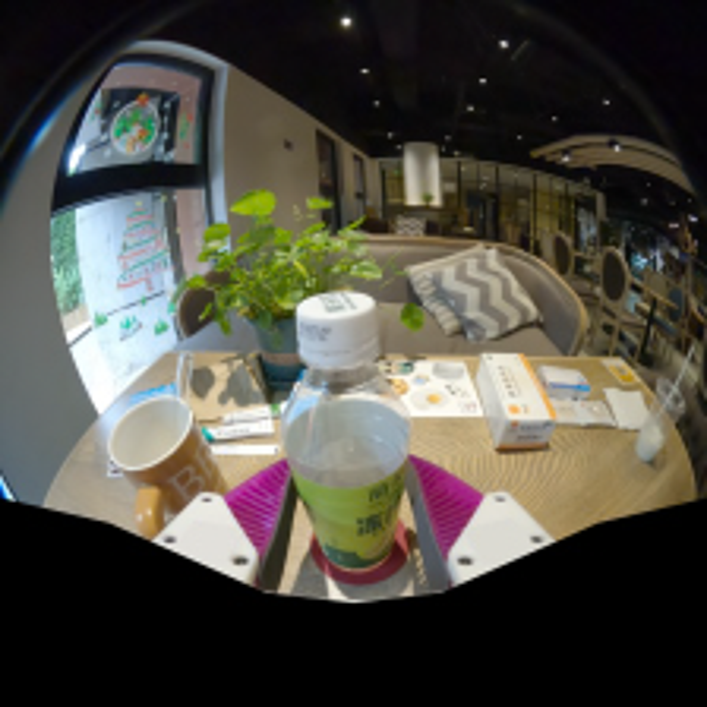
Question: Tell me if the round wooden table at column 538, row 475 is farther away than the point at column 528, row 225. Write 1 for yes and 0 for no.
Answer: 0

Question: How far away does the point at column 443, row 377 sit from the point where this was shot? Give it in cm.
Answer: 43.9 cm

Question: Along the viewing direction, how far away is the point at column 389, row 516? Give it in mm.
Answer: 134 mm

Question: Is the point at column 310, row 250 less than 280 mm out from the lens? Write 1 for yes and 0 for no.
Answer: 0

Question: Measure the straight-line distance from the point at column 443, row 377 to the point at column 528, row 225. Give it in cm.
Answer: 638.7 cm

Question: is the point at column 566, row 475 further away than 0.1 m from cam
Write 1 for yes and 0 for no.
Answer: 1

